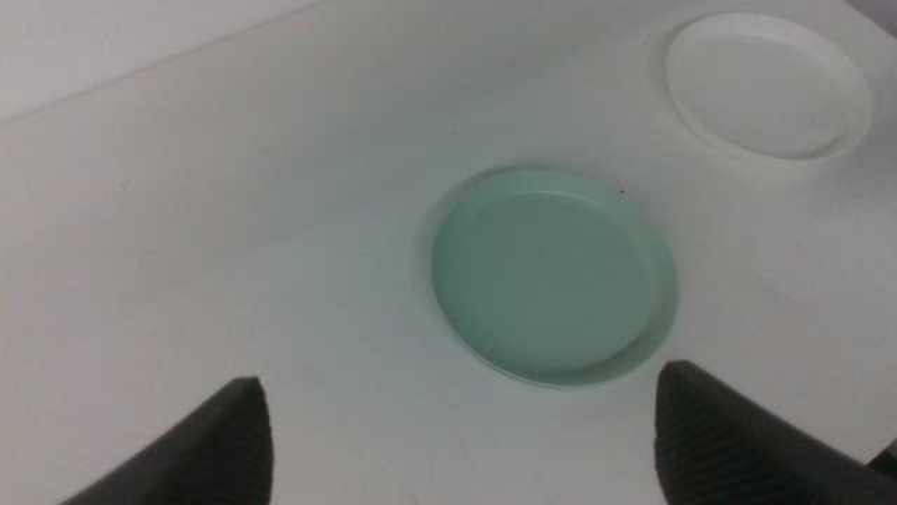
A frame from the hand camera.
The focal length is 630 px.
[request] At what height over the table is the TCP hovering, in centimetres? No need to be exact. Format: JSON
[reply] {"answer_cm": 31}
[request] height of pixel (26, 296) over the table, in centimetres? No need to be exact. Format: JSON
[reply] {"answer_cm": 0}
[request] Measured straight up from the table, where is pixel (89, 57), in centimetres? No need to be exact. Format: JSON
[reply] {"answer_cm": 3}
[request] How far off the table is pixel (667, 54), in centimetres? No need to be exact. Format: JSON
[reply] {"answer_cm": 2}
